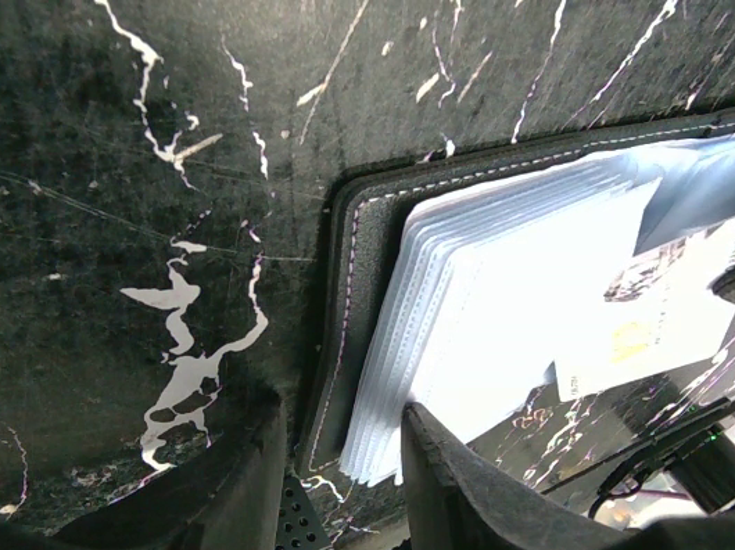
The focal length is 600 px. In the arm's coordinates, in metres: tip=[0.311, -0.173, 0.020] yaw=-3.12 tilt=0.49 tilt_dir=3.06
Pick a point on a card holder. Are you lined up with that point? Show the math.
Card holder: at (377, 200)
Spot straight below the gripper: (336, 405)
Error right in the picture ≈ 0.009 m
Error up in the picture ≈ 0.061 m
Picture right, in the arm's axes = (cos(yaw), sin(yaw)) = (cos(-3.12), sin(-3.12)) = (-1.000, -0.022)
Picture up, in the arm's axes = (-sin(yaw), cos(yaw)) = (0.022, -1.000)
Move = error right × picture right + error up × picture up = 0.009 × (-1.000, -0.022) + 0.061 × (0.022, -1.000) = (-0.008, -0.061) m
Goal = tip + move = (0.311, -0.173) + (-0.008, -0.061) = (0.303, -0.234) m
Length of the move = √((-0.008)² + (-0.061)²) = 0.062 m
Lined up (within 0.02 m)? 0.062 ≥ 0.02, so no
